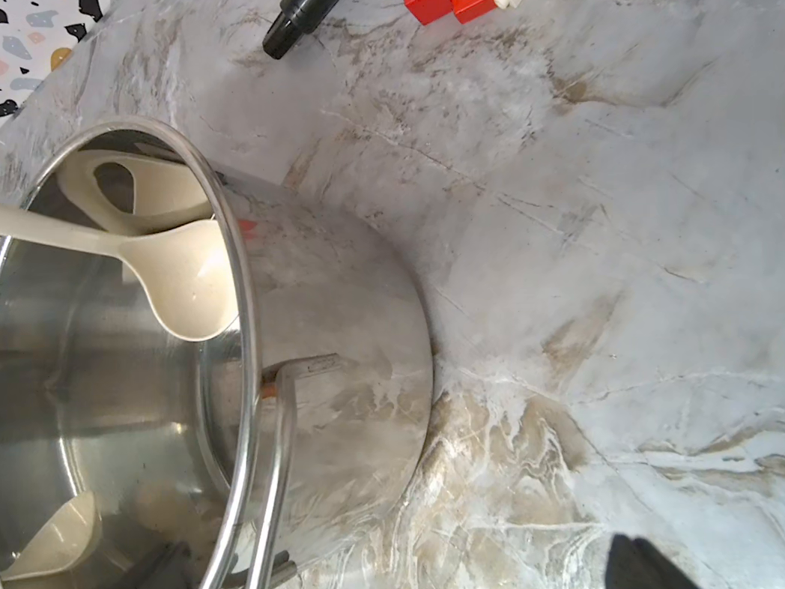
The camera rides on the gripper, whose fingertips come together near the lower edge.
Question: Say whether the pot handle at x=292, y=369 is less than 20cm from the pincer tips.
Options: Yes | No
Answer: Yes

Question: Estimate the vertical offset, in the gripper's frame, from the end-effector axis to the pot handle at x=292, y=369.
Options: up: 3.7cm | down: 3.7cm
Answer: down: 3.7cm

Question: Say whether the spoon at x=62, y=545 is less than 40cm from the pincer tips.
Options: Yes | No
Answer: Yes

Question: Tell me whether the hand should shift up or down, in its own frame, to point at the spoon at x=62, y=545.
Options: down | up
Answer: down

